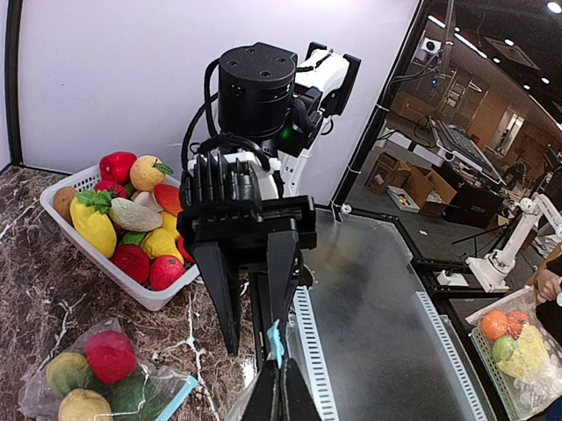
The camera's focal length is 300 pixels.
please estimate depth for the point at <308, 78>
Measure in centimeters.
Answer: Roughly 35.3 centimeters
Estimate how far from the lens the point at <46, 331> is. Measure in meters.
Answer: Roughly 0.364 meters
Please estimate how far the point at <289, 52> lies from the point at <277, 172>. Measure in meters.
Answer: Roughly 0.103 meters
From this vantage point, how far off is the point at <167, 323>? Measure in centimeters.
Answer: Roughly 46.9 centimeters
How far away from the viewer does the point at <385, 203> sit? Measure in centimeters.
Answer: Roughly 303.8 centimeters
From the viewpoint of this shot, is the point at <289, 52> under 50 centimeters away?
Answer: Yes
